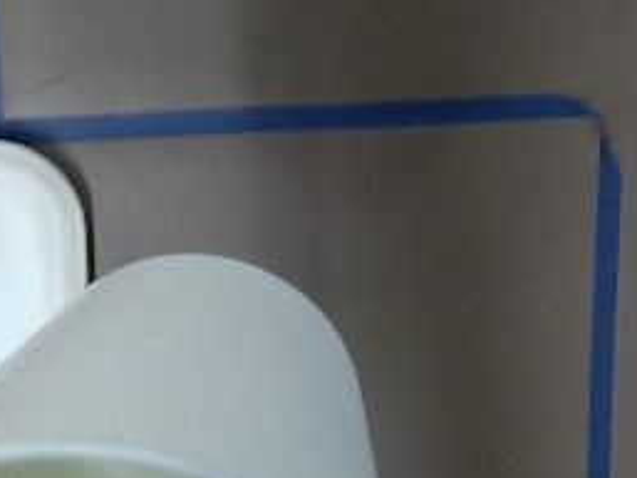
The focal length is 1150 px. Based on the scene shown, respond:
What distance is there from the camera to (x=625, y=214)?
0.464 meters

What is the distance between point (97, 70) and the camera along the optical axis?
42.8 centimetres

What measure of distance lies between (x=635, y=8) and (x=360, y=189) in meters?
0.127

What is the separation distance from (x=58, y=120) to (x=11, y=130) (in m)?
0.018

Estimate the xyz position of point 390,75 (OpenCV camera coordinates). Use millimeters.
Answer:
(28, -63, 440)

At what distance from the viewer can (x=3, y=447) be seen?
0.125 m

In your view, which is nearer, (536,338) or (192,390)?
(192,390)

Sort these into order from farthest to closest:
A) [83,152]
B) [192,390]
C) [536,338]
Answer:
[536,338] > [83,152] > [192,390]

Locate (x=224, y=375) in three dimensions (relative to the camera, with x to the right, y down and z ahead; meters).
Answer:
(-0.012, 0.017, 0.148)

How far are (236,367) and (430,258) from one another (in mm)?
313

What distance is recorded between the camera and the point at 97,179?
0.438 metres

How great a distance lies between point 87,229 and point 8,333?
0.169 feet

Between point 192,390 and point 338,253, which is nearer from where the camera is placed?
point 192,390

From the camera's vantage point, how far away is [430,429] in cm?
47.8

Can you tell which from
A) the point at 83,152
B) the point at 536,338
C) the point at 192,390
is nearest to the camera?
the point at 192,390

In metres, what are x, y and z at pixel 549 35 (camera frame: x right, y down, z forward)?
(0.089, -0.079, 0.442)

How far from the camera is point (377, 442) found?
476 mm

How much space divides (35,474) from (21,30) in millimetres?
257

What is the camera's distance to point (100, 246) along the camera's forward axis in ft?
1.457

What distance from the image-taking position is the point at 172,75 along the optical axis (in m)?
0.431

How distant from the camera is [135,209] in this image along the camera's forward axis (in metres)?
0.442

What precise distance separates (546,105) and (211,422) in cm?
33.9
